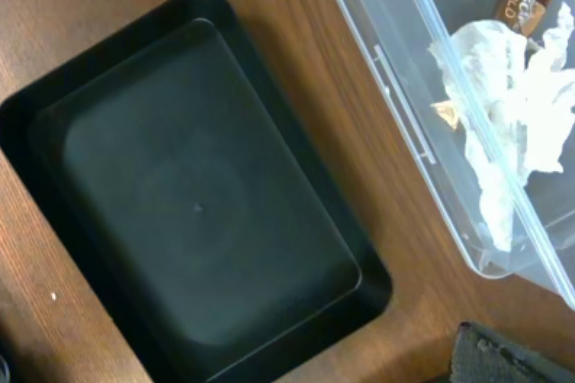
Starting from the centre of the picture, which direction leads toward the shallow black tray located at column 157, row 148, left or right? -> left
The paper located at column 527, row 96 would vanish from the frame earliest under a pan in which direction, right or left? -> left
